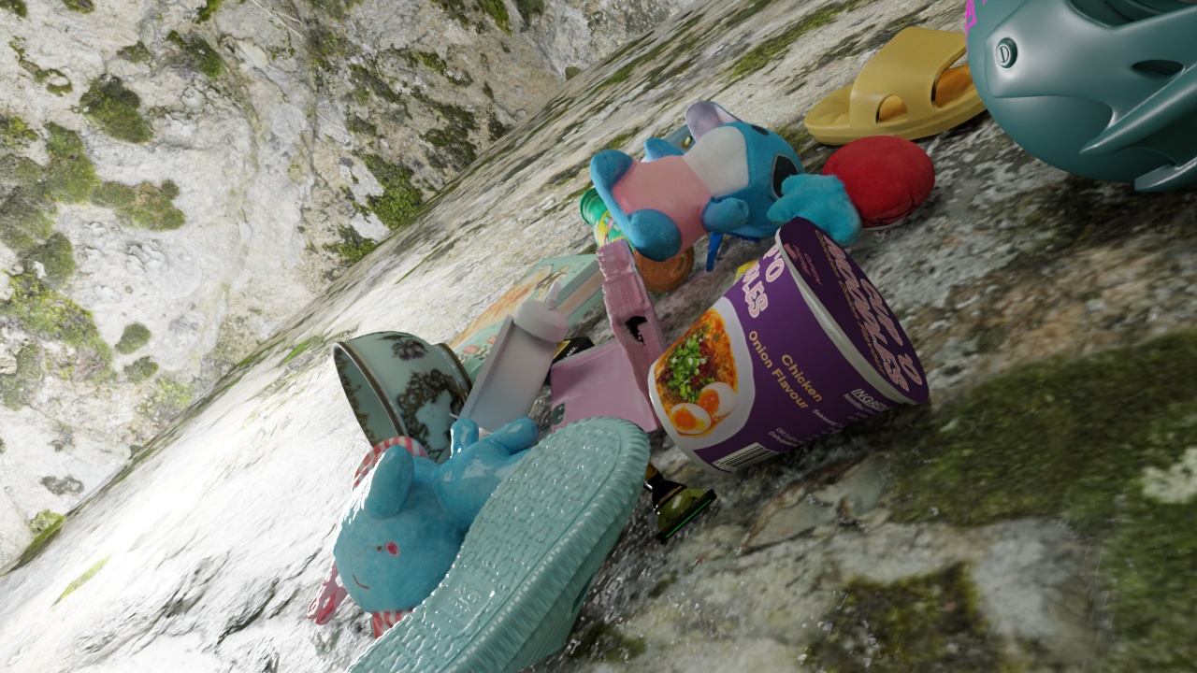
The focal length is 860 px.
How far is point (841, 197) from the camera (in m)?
0.630
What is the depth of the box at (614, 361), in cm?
68.4
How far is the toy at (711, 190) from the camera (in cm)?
76.3
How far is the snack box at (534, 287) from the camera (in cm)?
91.8
